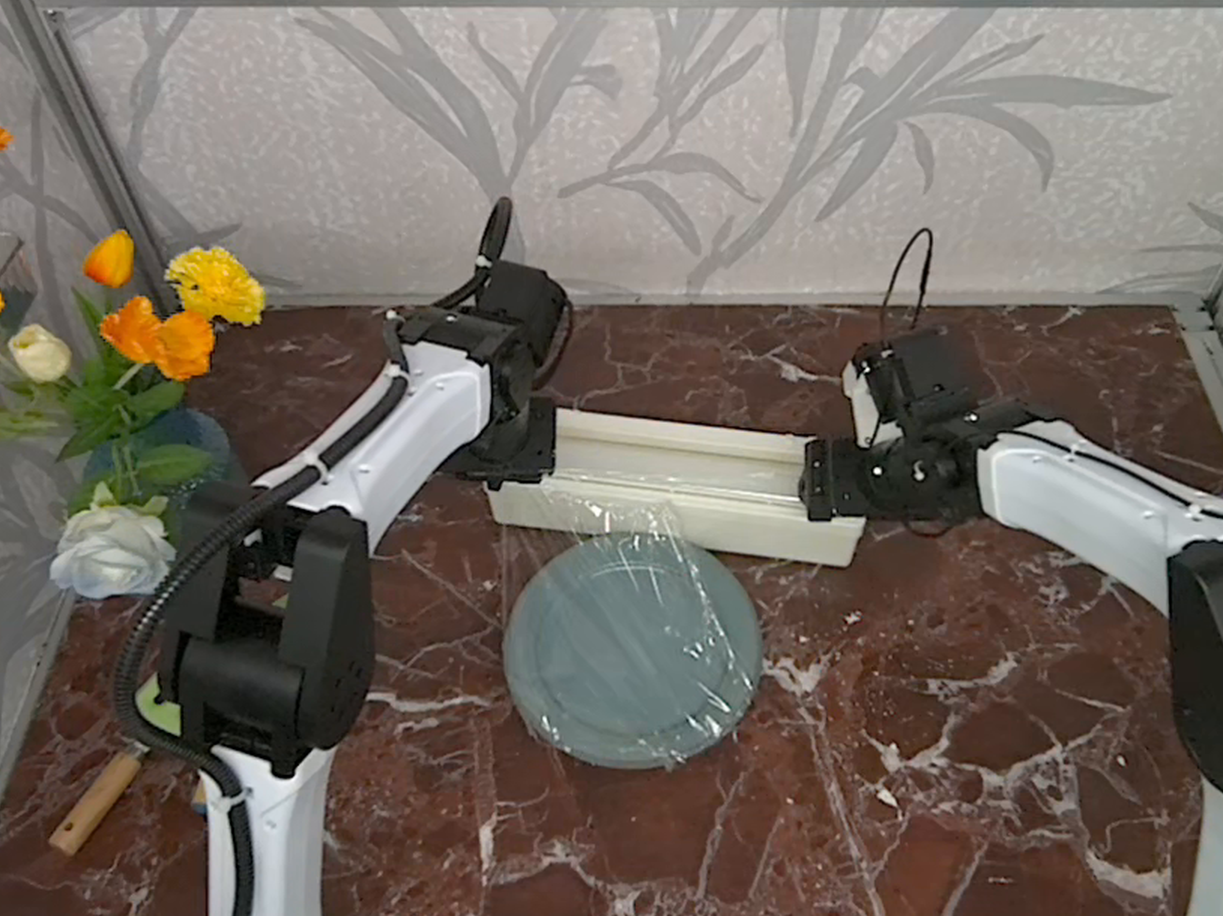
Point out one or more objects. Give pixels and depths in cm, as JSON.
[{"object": "green garden fork wooden handle", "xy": [110, 783], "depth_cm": 86.8}, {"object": "flower bouquet in glass vase", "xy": [123, 407], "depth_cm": 85.4}]
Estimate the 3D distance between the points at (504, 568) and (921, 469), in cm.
43.2
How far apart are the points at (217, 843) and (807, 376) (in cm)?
74.4
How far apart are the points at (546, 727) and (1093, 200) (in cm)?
79.0
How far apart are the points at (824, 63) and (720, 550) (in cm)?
47.2
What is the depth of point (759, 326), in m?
1.22
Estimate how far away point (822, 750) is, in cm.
90.9
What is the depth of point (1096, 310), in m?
1.25
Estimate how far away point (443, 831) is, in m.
0.87
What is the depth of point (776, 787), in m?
0.89
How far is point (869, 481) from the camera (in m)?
0.87
